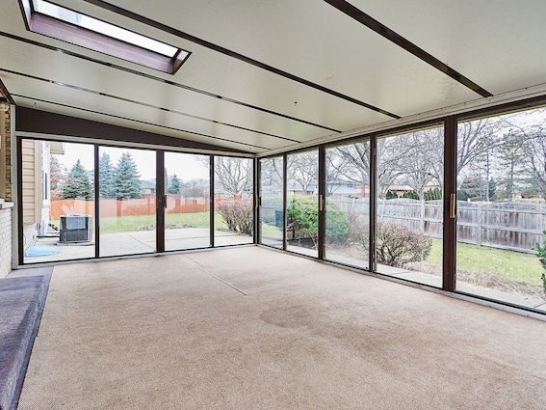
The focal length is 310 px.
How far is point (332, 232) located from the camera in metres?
5.78

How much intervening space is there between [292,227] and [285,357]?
4609mm

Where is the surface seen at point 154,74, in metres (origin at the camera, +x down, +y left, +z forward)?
(-1.47, 1.34, 3.51)

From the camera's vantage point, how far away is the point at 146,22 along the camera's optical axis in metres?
2.50

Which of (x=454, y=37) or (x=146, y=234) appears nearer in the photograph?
(x=454, y=37)

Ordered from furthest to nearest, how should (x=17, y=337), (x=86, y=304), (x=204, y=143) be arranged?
(x=204, y=143) → (x=86, y=304) → (x=17, y=337)

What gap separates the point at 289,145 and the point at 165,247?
336cm

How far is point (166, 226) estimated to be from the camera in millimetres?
6532

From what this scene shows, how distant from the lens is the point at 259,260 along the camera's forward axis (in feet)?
19.5

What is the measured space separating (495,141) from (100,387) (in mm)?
4421

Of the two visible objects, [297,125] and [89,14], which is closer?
[89,14]

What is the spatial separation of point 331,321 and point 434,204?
7.54 ft

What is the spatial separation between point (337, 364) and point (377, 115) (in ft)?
10.8

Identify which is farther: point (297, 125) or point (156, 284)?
point (297, 125)

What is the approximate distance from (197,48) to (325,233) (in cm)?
400

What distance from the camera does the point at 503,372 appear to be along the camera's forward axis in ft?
7.26

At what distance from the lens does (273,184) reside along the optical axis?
740cm

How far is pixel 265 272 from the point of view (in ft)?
16.5

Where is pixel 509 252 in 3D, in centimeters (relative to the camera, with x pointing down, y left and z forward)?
(52, -262, 359)

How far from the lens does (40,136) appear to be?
5204 millimetres

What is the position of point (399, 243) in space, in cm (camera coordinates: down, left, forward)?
(58, -190, 483)

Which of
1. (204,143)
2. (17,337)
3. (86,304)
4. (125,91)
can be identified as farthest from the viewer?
(204,143)

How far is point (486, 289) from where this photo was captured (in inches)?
149
